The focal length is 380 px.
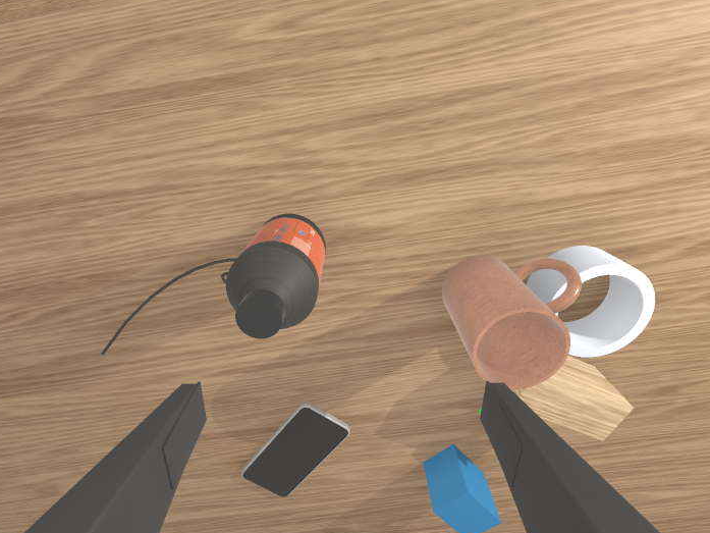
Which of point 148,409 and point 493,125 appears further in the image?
point 148,409

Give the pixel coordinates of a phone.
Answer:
(295, 449)

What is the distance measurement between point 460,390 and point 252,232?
0.293m

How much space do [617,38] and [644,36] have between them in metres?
0.021

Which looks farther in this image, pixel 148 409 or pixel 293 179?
pixel 148 409

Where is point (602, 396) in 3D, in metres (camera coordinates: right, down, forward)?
(0.234, 0.124, 0.359)

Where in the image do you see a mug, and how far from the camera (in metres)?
[514, 337], 0.351 metres

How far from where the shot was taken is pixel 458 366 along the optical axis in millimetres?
425

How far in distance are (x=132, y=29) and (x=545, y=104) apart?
0.343 m

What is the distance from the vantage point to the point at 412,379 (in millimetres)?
431

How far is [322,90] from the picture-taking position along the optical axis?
0.318 meters

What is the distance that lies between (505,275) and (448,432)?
0.236m

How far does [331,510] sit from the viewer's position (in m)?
0.513

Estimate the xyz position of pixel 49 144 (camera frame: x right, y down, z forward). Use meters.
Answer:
(-0.270, -0.107, 0.332)

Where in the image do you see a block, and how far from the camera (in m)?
[578, 400], 0.360 m

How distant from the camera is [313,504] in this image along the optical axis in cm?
50.9

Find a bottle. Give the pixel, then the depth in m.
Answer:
(277,276), 0.258 m

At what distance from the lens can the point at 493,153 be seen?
1.109ft

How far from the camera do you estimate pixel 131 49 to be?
0.306m

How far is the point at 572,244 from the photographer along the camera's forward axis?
0.371 metres

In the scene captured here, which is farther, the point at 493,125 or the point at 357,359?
the point at 357,359
